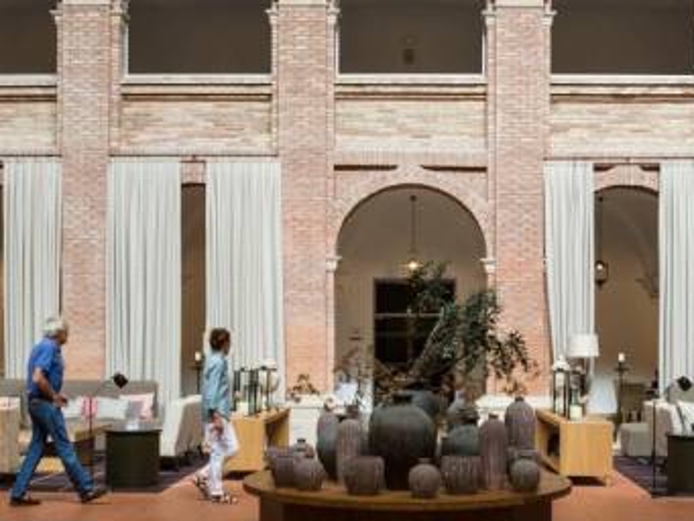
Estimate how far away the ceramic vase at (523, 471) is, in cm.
1101.6
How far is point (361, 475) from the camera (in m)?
10.820
